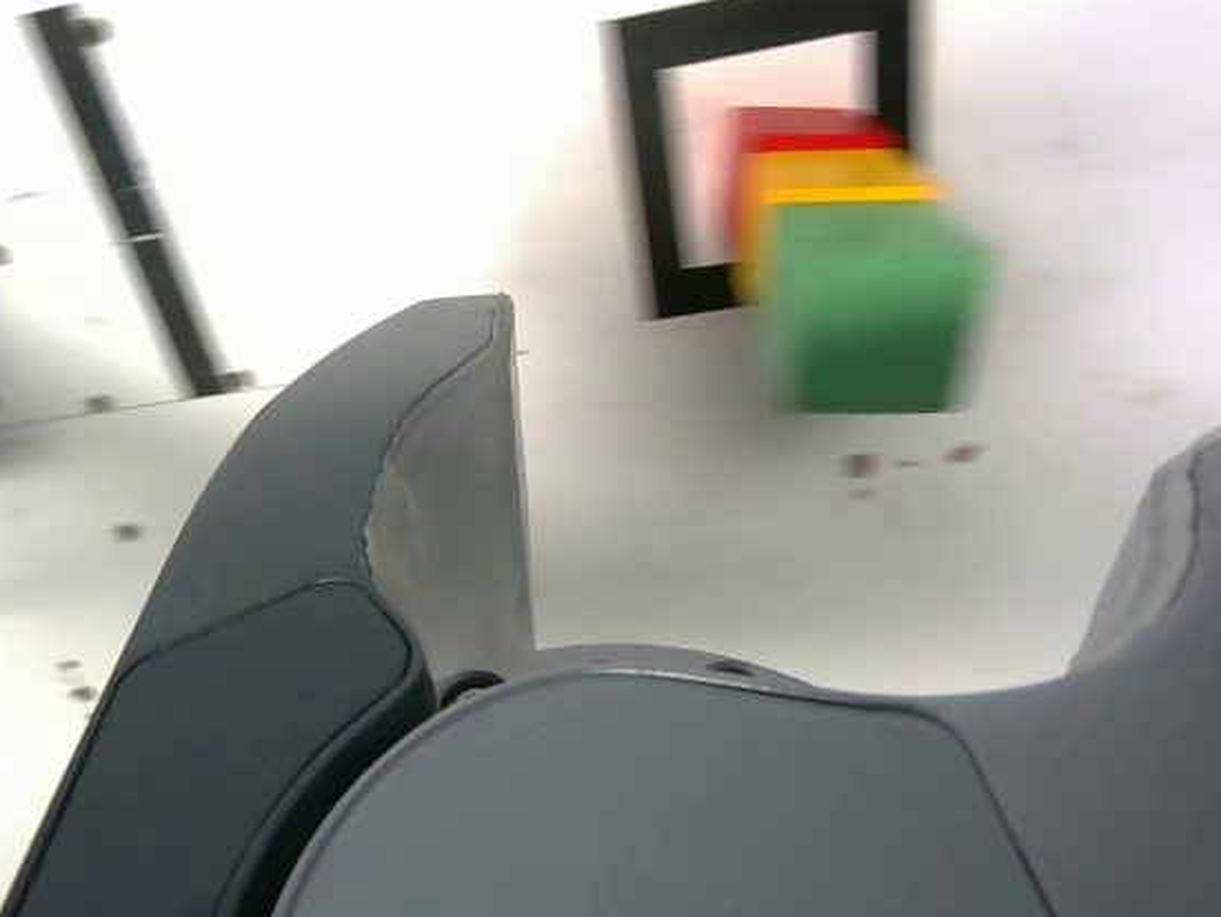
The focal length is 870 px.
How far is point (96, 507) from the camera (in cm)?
38.8
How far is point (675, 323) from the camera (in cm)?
32.5
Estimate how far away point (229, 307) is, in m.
0.335
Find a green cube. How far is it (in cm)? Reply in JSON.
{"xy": [878, 283], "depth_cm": 18.5}
